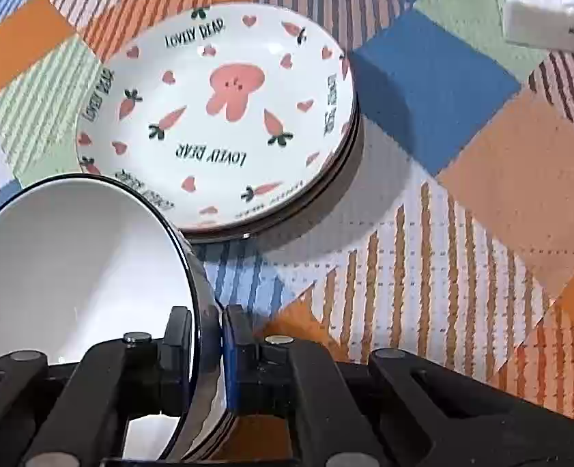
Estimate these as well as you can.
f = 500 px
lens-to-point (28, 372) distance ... 82 mm
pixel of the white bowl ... (65, 278)
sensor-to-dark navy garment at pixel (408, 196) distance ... No dark navy garment visible
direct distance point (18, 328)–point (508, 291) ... 275 mm
